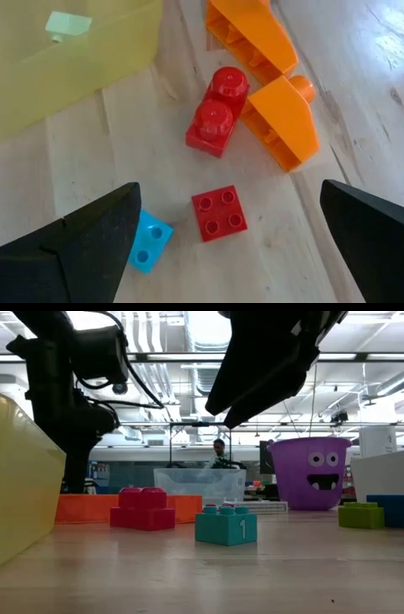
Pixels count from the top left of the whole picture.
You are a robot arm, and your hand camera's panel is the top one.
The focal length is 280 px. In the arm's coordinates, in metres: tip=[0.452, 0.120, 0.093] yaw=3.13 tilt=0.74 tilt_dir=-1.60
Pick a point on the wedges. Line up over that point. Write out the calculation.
Wedges: at (271, 93)
Where the gripper would land: (224, 221)
Error right in the image: about 0.036 m
Error up in the image: about 0.094 m
Image right, in the arm's axes = (cos(yaw), sin(yaw)) = (cos(3.13), sin(3.13)) = (-1.000, 0.012)
Image up, in the arm's axes = (-sin(yaw), cos(yaw)) = (-0.012, -1.000)
Move = error right * image right + error up * image up = 0.036 * (-1.000, 0.012) + 0.094 * (-0.012, -1.000) = (-0.037, -0.094) m
New position = tip + move = (0.452, 0.120) + (-0.037, -0.094) = (0.415, 0.026) m
Length of the move = sqrt((-0.037)^2 + (-0.094)^2) = 0.101 m
Lined up to begin with (within 0.02 m)? 0.101 >= 0.02, so no
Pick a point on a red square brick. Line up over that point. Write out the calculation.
Red square brick: at (220, 213)
Where the gripper would land: (224, 221)
Error right in the image: about -0.003 m
Error up in the image: about 0.006 m
Image right, in the arm's axes = (cos(yaw), sin(yaw)) = (cos(3.13), sin(3.13)) = (-1.000, 0.012)
Image up, in the arm's axes = (-sin(yaw), cos(yaw)) = (-0.012, -1.000)
Move = error right * image right + error up * image up = -0.003 * (-1.000, 0.012) + 0.006 * (-0.012, -1.000) = (0.003, -0.006) m
New position = tip + move = (0.452, 0.120) + (0.003, -0.006) = (0.455, 0.114) m
Length of the move = sqrt(0.003^2 + (-0.006)^2) = 0.007 m
Lined up to begin with (within 0.02 m)? 0.007 < 0.02, so yes
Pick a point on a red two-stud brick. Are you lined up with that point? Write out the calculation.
Red two-stud brick: at (216, 114)
Where the gripper would land: (224, 221)
Error right in the image: about -0.006 m
Error up in the image: about 0.071 m
Image right, in the arm's axes = (cos(yaw), sin(yaw)) = (cos(3.13), sin(3.13)) = (-1.000, 0.012)
Image up, in the arm's axes = (-sin(yaw), cos(yaw)) = (-0.012, -1.000)
Move = error right * image right + error up * image up = -0.006 * (-1.000, 0.012) + 0.071 * (-0.012, -1.000) = (0.005, -0.071) m
New position = tip + move = (0.452, 0.120) + (0.005, -0.071) = (0.457, 0.049) m
Length of the move = sqrt(0.005^2 + (-0.071)^2) = 0.071 m
Lined up (within 0.02 m)? 0.071 >= 0.02, so no
